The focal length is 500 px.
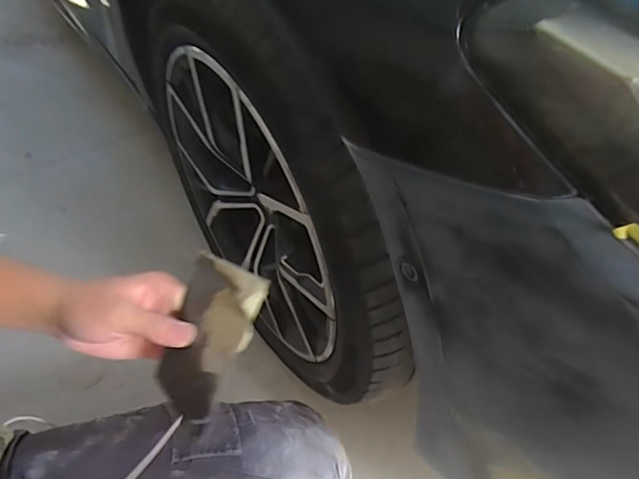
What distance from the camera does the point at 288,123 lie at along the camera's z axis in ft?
1.599

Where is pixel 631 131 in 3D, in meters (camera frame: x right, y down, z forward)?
(0.197, -0.068, 0.317)

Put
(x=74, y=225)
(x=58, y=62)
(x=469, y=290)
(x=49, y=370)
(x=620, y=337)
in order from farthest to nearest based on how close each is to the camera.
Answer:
(x=58, y=62), (x=74, y=225), (x=49, y=370), (x=469, y=290), (x=620, y=337)

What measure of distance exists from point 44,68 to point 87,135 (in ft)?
1.535

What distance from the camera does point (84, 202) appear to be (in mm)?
1289

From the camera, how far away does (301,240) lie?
742 mm

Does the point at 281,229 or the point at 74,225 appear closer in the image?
the point at 281,229

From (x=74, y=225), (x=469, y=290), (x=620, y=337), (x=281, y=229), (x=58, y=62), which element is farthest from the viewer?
(x=58, y=62)

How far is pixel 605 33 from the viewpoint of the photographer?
0.267 meters

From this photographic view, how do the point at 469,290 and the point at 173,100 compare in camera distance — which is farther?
the point at 173,100

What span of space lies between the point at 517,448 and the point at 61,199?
4.099 ft

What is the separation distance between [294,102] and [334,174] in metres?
0.078

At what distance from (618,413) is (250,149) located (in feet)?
1.502

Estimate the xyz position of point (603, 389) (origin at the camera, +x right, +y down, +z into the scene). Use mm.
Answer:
(179, 95, 317)

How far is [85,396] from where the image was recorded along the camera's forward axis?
89.9 centimetres

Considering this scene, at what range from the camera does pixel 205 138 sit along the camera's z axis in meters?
0.768

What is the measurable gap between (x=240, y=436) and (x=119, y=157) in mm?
963

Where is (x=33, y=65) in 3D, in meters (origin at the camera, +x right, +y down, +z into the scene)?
(-0.946, -0.578, 1.664)

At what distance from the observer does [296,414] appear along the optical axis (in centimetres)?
62.7

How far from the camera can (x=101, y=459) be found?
490 millimetres

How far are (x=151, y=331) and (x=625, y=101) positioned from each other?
1.171ft

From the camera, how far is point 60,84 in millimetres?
1566
